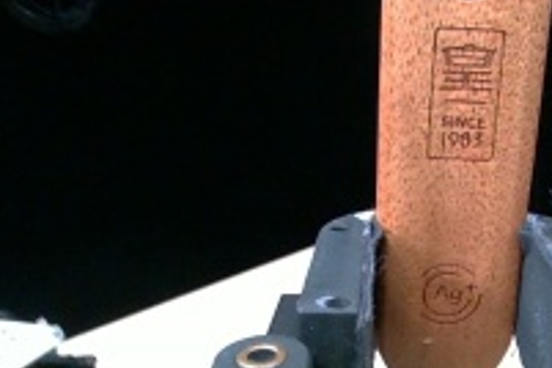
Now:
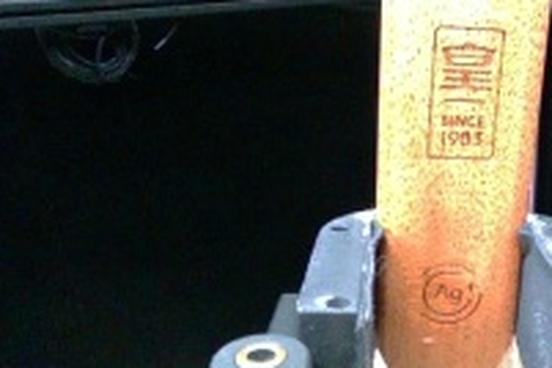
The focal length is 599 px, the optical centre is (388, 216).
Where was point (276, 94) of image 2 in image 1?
[241, 36]
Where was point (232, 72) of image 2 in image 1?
[195, 15]
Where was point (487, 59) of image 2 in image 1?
moved
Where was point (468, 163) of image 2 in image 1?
moved
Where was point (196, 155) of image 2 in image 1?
[167, 101]
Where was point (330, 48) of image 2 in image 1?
out of view
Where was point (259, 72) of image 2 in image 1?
[223, 14]
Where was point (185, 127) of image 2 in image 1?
[153, 74]
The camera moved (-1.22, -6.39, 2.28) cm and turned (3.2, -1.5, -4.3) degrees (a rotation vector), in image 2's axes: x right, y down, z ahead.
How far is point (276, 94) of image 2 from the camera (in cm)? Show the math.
Match in image 1: (241, 36)
Lens distortion: small
Without the rotation = (241, 36) rotated by (-3.2, 1.5, 4.3) degrees = (272, 63)
Disparity in y = 63 − 94 = -31 px
Pixels from centre = 63 − 216 = -153 px
Depth = (focal length × move down − pixels from centre × move ahead) / disparity = (599 × (-6.39) − (-153) × 2.28) / (-31) = (-3827.61 − (-348.84)) / (-31) = -3478.77 / (-31) = 112.2 cm
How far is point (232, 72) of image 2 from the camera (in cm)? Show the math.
Match in image 1: (195, 15)
Lens distortion: small
Without the rotation = (195, 15) rotated by (-3.2, 1.5, 4.3) degrees = (229, 40)
Disparity in y = 40 − 72 = -32 px
Pixels from centre = 40 − 216 = -176 px
Depth = (focal length × move down − pixels from centre × move ahead) / disparity = (599 × (-6.39) − (-176) × 2.28) / (-32) = (-3827.61 − (-401.28)) / (-32) = -3426.33 / (-32) = 107.1 cm
